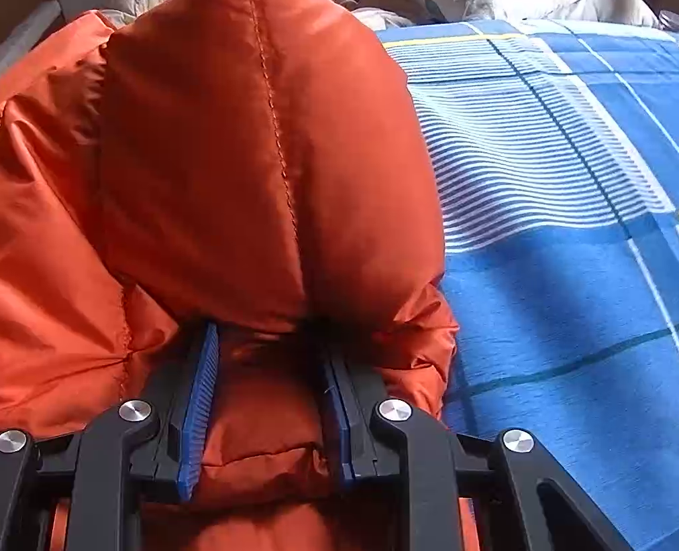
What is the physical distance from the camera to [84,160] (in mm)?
108

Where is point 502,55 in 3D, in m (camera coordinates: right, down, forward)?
(0.103, -0.125, 0.210)

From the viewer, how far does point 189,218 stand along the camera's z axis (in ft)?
0.33

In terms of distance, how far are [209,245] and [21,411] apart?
0.07 meters

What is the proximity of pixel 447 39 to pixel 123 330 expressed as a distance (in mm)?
246

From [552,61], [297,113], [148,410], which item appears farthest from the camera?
[552,61]

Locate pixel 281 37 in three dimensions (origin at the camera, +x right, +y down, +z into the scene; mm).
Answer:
(-13, -62, 95)

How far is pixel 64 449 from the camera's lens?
65 mm

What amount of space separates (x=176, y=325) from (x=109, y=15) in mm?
593

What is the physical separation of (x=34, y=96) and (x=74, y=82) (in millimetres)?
20

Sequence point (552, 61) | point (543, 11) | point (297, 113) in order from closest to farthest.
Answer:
point (297, 113) < point (552, 61) < point (543, 11)

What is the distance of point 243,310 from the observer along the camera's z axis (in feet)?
0.34

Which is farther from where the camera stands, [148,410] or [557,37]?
[557,37]

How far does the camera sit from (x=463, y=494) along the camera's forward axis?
0.07 m

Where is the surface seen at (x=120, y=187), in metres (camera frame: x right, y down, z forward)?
(-0.061, -0.024, 0.103)

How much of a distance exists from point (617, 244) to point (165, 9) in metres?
0.18

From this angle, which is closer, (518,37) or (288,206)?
(288,206)

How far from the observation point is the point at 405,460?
7.0cm

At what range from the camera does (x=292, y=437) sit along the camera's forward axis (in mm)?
95

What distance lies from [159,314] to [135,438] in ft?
0.15

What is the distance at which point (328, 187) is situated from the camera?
97 mm

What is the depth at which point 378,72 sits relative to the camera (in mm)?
109

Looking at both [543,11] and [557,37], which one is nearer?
[557,37]
